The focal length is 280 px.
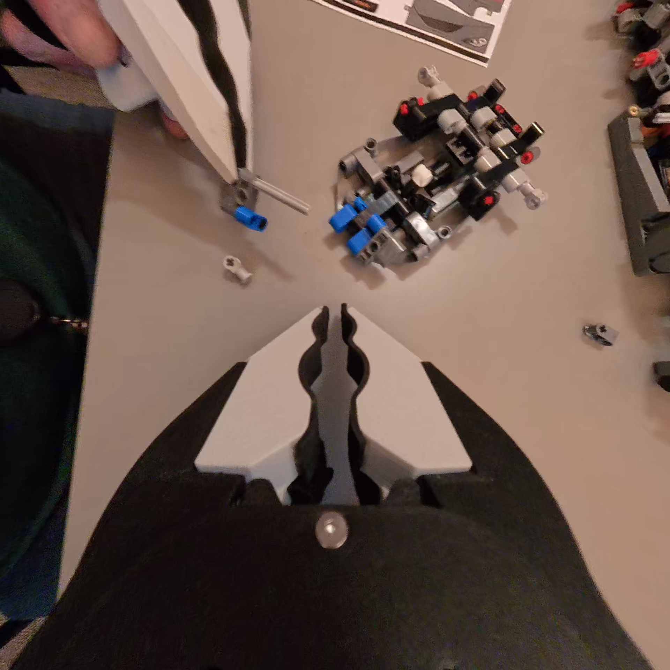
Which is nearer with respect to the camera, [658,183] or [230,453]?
[230,453]

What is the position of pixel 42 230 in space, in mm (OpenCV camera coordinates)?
(-197, -70, 190)

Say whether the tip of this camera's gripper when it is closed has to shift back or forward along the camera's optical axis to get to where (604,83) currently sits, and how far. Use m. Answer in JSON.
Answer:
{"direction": "forward", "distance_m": 0.031}

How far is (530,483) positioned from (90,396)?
197 millimetres

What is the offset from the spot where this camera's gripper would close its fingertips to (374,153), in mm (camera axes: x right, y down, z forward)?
(22, -90, 10)

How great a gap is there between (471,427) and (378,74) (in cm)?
21.8

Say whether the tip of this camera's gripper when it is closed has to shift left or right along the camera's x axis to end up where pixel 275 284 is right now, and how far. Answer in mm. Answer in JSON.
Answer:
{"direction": "left", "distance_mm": 35}

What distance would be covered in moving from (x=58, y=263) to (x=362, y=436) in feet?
0.785

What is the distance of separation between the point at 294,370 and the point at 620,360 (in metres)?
0.194

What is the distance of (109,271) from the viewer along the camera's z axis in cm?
16.0

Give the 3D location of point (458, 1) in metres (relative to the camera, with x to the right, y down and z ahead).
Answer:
(0.081, -0.221, 0.186)

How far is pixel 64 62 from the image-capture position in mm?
143

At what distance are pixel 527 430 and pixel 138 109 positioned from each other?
0.297 metres

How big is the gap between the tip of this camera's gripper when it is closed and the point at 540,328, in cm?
12.1

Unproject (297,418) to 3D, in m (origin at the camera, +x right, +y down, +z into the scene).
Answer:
(-0.010, 0.022, 0.075)

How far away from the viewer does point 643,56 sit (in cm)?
16.7

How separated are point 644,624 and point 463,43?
35.3cm

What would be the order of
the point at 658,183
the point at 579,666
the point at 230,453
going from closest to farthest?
the point at 579,666, the point at 230,453, the point at 658,183

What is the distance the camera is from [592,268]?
17.0cm

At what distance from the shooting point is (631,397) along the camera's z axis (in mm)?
162

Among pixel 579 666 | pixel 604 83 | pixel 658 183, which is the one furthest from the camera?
pixel 604 83

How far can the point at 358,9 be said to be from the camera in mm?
183

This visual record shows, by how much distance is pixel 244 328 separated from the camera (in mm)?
160

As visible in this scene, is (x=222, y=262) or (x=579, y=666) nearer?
(x=579, y=666)

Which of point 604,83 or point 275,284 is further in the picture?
point 604,83

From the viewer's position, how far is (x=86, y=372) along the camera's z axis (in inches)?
6.04

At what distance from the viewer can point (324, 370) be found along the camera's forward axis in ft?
0.519
